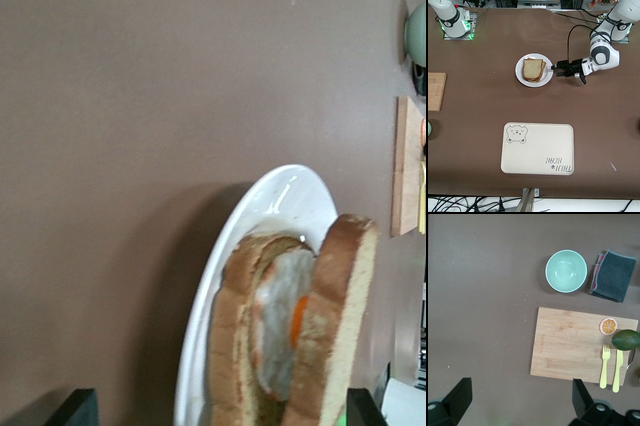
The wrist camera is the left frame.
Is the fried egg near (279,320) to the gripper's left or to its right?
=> right
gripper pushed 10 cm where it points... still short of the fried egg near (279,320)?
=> No.
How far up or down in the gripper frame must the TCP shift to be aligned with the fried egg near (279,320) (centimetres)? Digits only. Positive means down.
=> -0.9
